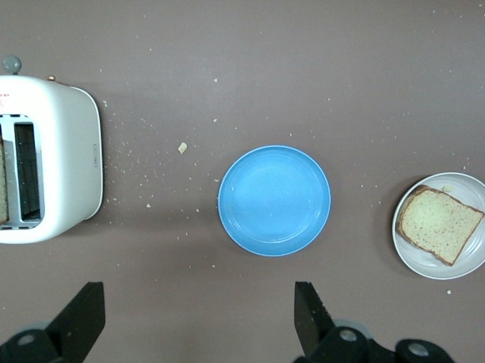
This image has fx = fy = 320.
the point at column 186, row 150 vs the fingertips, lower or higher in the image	higher
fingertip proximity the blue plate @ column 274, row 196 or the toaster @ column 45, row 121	the toaster
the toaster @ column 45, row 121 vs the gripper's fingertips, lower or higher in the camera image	higher
